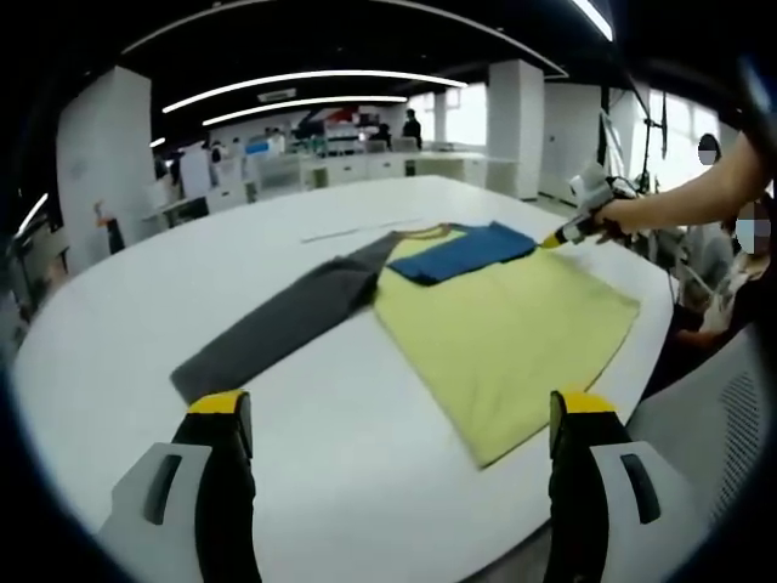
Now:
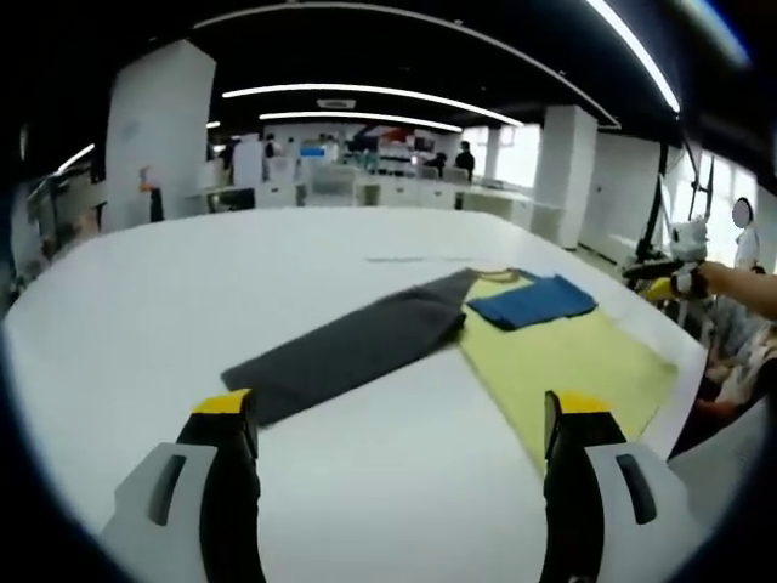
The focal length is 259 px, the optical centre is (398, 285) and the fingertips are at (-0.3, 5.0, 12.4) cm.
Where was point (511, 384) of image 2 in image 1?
[430, 340]
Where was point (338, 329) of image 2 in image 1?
[263, 312]
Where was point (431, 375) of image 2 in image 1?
[345, 342]
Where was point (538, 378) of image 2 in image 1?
[463, 330]
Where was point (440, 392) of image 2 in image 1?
[350, 355]
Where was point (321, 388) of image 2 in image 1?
[247, 369]
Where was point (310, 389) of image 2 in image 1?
[238, 370]
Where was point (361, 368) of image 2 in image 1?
[280, 345]
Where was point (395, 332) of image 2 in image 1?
[313, 304]
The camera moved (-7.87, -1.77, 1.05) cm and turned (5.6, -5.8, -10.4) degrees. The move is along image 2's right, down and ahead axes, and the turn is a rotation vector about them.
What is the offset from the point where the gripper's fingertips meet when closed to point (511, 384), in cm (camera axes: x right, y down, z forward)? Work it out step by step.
Same point in image 1: (430, 340)
Lens distortion: too large to triangulate
Estimated depth ≈ 24.8 cm
Right of the camera ≈ 12.3 cm
Down from the camera ≈ 10.8 cm
From the fingertips = (right, down, depth) - fingertips = (12.3, 10.8, 24.8) - (-0.3, 5.0, 12.4) = (12.6, 5.8, 12.4) cm
Between the fingers? no
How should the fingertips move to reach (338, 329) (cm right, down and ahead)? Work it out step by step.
Same point in image 1: (263, 312)
Lens distortion: too large to triangulate
Estimated depth ≈ 31.3 cm
Right of the camera ≈ -7.6 cm
Down from the camera ≈ 5.5 cm
From the fingertips = (right, down, depth) - fingertips = (-7.6, 5.5, 31.3) - (-0.3, 5.0, 12.4) = (-7.3, 0.5, 18.9) cm
Between the fingers? no
